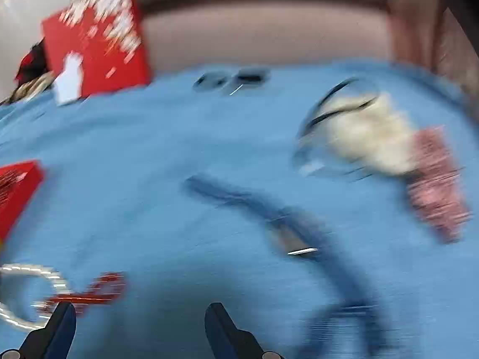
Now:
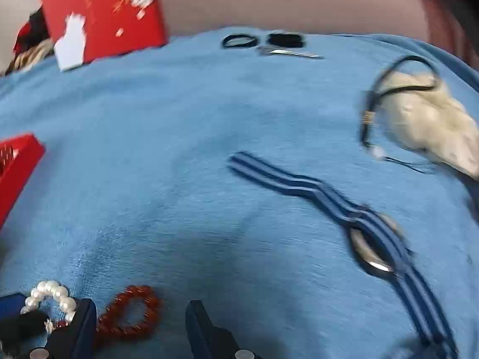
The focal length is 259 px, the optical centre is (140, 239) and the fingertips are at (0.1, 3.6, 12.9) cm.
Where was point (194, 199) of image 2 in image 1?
[157, 210]
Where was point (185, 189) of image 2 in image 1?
[152, 203]
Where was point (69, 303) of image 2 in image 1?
[60, 284]
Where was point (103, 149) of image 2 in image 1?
[93, 175]
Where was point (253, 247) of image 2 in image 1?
[198, 242]
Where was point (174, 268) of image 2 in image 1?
[138, 258]
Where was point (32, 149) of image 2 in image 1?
[36, 174]
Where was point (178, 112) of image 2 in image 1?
[153, 144]
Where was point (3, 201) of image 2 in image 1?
[10, 215]
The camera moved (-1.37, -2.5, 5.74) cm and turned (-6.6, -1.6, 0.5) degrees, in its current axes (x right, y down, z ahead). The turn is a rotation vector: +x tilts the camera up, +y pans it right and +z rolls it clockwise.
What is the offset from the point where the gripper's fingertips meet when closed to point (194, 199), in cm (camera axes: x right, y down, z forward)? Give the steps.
Match in image 1: (157, 210)
Lens distortion: small
Without the rotation = (157, 210) rotated by (6.6, 1.6, -0.5) degrees = (164, 179)
Shift in x = 164 - 194 = -30 px
Pixels from centre = 164 - 140 = 24 px
Depth = (focal length * move right - pixels from centre * move ahead) / shift = (259 * (-1.37) - 24 * 5.74) / (-30) = (-354.83 - 137.76) / (-30) = -492.59 / (-30) = 16.4 cm
Right of the camera = (x - centre x) * depth / focal length = (194 - 140) * 16.4 / 259 = 3.4 cm
Down from the camera = (y - centre y) * depth / focal length = (199 - 239) * 16.4 / 259 = -2.5 cm
From the fingertips = (right, down, depth) - fingertips = (3.4, -2.5, 16.4) - (0.1, 3.6, 12.9) = (3.3, -6.1, 3.5) cm
Would closing now pinch that exact spot? no
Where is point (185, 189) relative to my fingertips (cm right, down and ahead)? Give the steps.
Match in image 1: (152, 203)
Lens distortion: small
Without the rotation = (152, 203) rotated by (6.6, 1.6, -0.5) degrees = (159, 172)
Shift in x = 159 - 185 = -26 px
Pixels from centre = 159 - 140 = 19 px
Depth = (focal length * move right - pixels from centre * move ahead) / shift = (259 * (-1.37) - 19 * 5.74) / (-26) = (-354.83 - 109.06) / (-26) = -463.89 / (-26) = 17.8 cm
Right of the camera = (x - centre x) * depth / focal length = (185 - 140) * 17.8 / 259 = 3.1 cm
Down from the camera = (y - centre y) * depth / focal length = (189 - 239) * 17.8 / 259 = -3.4 cm
From the fingertips = (right, down, depth) - fingertips = (3.1, -3.4, 17.8) - (0.1, 3.6, 12.9) = (3.0, -7.0, 4.9) cm
Would closing now pinch that exact spot? no
